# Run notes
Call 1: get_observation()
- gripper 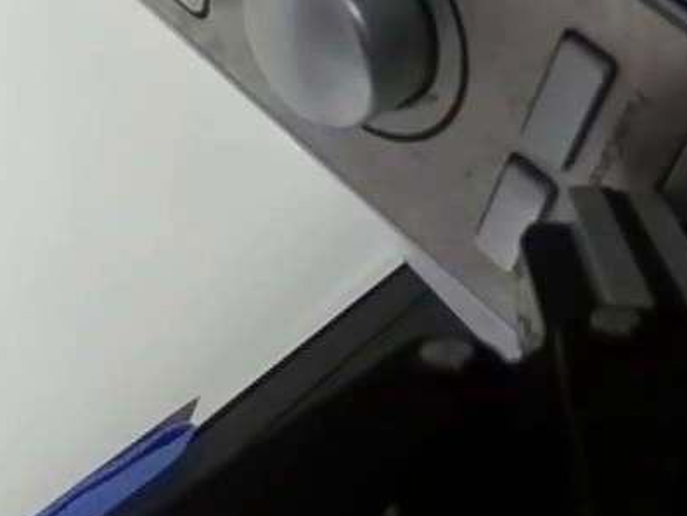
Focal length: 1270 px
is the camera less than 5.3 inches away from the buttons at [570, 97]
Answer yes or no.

no

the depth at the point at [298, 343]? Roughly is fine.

25 inches

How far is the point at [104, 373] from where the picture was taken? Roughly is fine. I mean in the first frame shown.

19 inches

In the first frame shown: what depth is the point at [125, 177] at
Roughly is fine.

15 inches

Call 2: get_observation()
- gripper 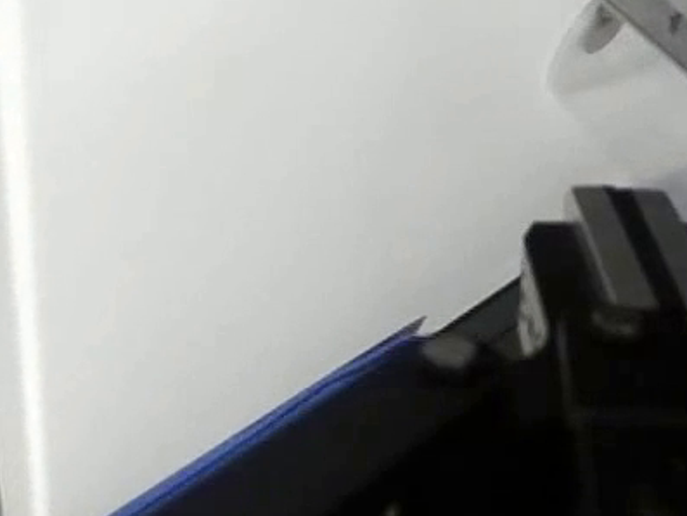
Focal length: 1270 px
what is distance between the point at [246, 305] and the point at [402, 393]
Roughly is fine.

14 inches

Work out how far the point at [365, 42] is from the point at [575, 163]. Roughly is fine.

10 inches

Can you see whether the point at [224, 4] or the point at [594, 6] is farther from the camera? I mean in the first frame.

the point at [224, 4]

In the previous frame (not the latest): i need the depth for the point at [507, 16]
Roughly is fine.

7 inches

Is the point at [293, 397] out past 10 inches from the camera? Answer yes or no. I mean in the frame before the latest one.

yes

